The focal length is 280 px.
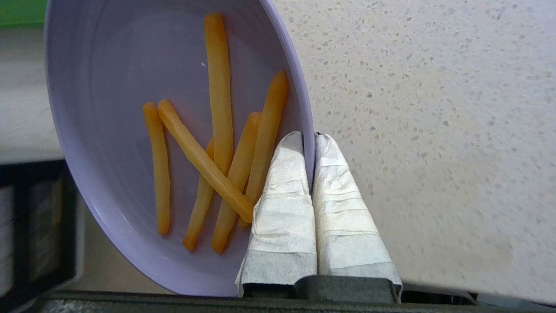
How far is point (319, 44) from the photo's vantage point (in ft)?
0.686

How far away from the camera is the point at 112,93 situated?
188 millimetres

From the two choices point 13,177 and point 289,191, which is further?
point 13,177

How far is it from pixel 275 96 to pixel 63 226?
195 millimetres

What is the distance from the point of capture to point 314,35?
0.209 meters

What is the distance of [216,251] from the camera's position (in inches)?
7.00

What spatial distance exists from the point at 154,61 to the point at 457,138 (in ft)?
0.701

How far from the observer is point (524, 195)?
7.77 inches

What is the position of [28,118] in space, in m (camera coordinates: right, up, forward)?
(-0.229, 0.036, 0.253)

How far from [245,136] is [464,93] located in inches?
6.36

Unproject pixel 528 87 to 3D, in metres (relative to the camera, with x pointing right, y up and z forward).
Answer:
(0.174, 0.049, 0.192)

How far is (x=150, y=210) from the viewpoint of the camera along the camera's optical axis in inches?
7.83

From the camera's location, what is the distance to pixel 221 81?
0.158 meters

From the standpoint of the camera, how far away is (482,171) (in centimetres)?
20.0

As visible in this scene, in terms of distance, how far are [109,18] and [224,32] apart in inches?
3.10

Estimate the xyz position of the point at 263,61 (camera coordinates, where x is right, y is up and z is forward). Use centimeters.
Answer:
(-0.8, 5.0, 14.6)

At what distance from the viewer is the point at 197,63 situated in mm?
166

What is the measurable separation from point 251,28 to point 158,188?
0.118 metres

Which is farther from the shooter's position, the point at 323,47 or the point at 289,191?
the point at 323,47

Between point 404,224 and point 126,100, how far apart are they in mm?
218
